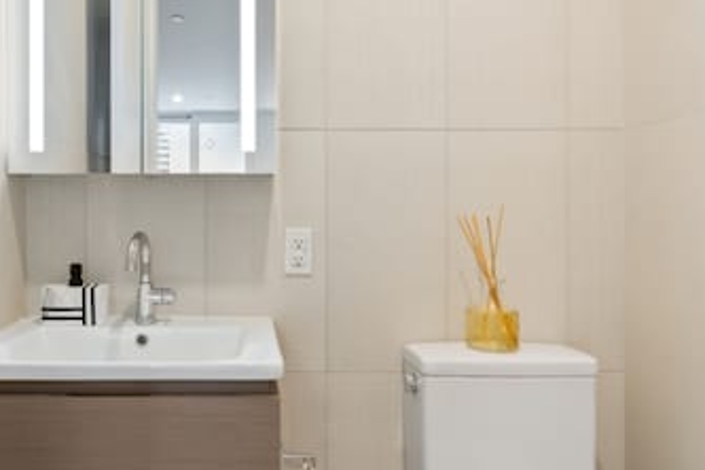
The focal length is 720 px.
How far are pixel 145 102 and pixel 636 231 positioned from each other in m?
1.17

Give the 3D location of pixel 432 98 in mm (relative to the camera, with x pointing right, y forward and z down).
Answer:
(186, 1729, -324)

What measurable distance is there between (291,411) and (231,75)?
0.79 m

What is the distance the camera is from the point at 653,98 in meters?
1.65

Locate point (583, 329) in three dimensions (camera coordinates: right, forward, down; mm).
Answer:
(544, 1792, 223)

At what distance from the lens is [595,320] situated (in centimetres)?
179

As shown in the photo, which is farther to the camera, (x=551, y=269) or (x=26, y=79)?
(x=551, y=269)

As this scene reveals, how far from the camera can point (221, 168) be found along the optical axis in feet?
5.28

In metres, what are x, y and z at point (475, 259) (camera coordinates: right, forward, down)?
(0.28, 1.75, 0.06)

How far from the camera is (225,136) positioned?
161cm

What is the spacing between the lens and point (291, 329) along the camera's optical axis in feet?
5.61

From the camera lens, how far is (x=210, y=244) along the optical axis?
169 centimetres

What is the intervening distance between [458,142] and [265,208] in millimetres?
481

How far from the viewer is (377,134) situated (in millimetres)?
1718

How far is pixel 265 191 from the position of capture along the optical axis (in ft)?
5.60

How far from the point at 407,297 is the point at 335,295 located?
170 mm

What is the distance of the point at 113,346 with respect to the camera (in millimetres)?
1525

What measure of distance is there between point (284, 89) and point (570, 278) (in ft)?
2.68

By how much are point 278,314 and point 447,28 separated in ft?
2.58
